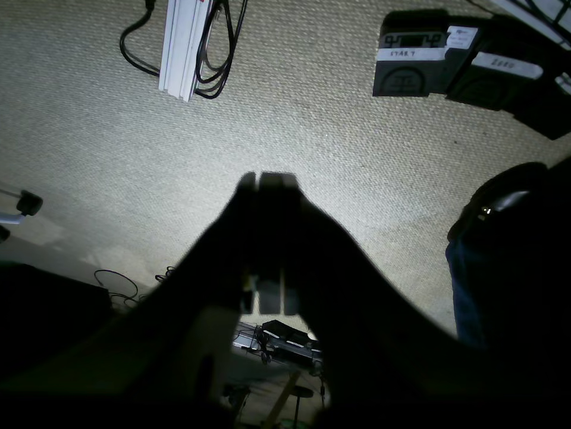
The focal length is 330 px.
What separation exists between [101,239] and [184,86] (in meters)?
0.876

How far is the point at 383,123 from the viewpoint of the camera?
2.162ft

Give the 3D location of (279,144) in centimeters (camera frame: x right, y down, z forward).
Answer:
(-1.5, -16.0, 74.9)

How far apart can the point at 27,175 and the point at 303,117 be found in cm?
96.1

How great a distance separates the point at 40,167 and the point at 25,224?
18.89 inches

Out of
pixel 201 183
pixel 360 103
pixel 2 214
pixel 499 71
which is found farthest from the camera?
pixel 2 214

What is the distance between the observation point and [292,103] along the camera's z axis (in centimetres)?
66.6

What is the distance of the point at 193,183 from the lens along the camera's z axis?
0.909 metres

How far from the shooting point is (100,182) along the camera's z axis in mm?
993

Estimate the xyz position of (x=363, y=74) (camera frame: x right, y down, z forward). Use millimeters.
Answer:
(141, -252, 593)

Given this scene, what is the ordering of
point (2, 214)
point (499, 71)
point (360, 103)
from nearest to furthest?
1. point (499, 71)
2. point (360, 103)
3. point (2, 214)

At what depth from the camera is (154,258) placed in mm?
1291

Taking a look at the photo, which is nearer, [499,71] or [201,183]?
[499,71]

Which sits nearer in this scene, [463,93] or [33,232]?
[463,93]

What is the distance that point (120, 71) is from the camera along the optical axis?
693 mm

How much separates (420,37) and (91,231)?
49.06 inches

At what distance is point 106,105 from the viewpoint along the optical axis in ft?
2.519

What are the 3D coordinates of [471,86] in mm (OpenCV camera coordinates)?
(297, -205, 528)

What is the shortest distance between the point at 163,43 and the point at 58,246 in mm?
1185

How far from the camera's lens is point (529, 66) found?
1.590 ft

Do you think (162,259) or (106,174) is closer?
(106,174)

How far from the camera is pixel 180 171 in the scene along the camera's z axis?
0.882 meters

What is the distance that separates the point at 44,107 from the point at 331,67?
0.732 meters
